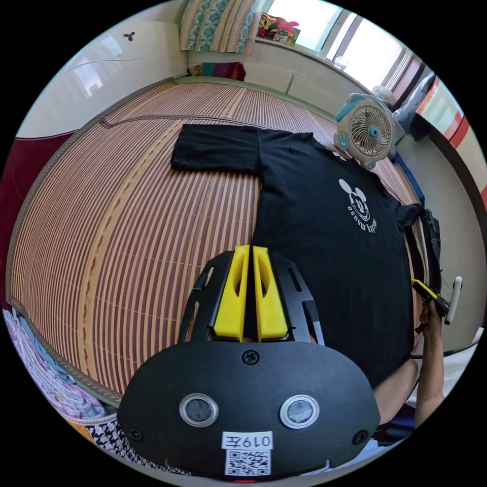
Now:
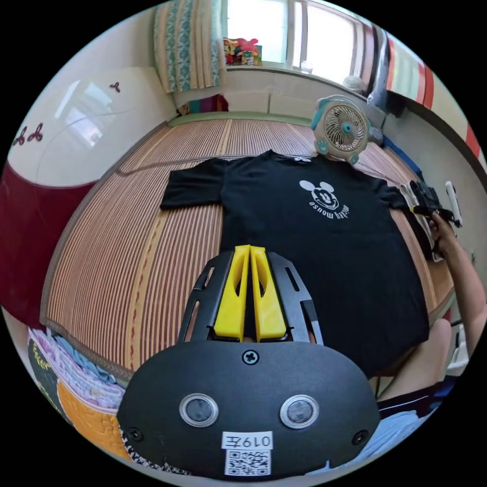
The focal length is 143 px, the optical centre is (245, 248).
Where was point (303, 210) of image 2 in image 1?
[341, 212]
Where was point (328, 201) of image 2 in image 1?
[362, 210]
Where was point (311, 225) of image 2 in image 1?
[348, 235]
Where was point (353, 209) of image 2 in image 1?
[379, 225]
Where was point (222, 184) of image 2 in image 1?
[241, 153]
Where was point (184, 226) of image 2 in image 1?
[179, 203]
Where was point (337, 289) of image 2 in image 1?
[364, 315]
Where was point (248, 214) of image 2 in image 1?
[280, 204]
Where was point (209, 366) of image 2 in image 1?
on the gripper
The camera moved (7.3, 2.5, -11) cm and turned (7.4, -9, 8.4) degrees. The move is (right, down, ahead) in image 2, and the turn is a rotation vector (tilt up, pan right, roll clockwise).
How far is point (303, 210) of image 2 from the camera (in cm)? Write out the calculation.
Same point in image 1: (341, 212)
Lens distortion: too large to triangulate
Depth by eye ≈ 33.2 cm
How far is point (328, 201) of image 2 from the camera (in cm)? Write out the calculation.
Same point in image 1: (362, 210)
Lens distortion: too large to triangulate
Depth by eye ≈ 35.2 cm
